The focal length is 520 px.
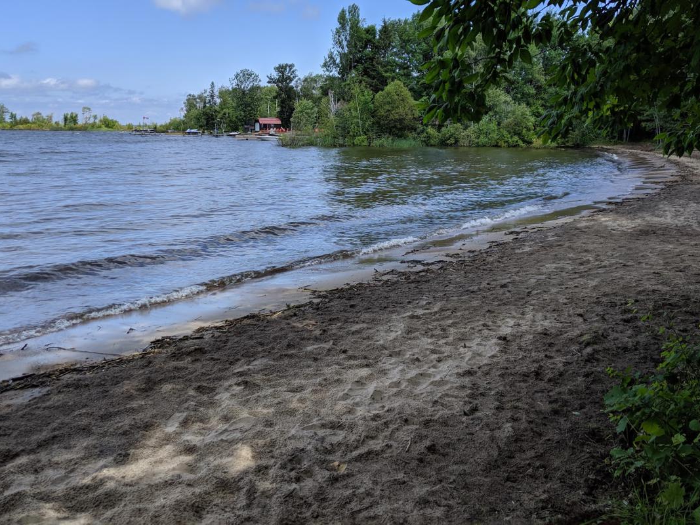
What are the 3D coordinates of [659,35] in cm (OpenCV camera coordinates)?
(197, -144, 322)

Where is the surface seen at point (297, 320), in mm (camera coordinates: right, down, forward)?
(-656, 731, 6581)

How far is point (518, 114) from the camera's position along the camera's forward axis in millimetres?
63352

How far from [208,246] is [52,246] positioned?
3.61m

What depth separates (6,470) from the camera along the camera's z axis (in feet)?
11.6

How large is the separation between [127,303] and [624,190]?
18.8 metres

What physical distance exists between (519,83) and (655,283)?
2624 inches

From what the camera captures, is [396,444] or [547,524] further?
[396,444]

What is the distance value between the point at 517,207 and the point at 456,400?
14.9 m

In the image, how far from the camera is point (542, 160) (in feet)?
135

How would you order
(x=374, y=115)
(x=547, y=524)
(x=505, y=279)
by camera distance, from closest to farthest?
(x=547, y=524)
(x=505, y=279)
(x=374, y=115)

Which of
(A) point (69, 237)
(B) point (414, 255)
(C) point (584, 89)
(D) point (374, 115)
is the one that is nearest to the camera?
(C) point (584, 89)

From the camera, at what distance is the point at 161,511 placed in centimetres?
297

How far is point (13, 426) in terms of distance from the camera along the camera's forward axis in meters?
4.22

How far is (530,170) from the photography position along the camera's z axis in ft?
106

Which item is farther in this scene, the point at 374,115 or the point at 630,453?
the point at 374,115

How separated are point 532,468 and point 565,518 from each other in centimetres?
49

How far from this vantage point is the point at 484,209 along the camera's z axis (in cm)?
1768

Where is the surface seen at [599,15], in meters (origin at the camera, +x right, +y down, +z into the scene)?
(1.50, -1.49, 3.07)

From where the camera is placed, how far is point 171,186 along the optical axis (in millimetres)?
26755

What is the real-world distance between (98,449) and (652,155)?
4346cm

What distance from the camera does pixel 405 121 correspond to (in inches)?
2942

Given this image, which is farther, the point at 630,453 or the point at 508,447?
the point at 508,447
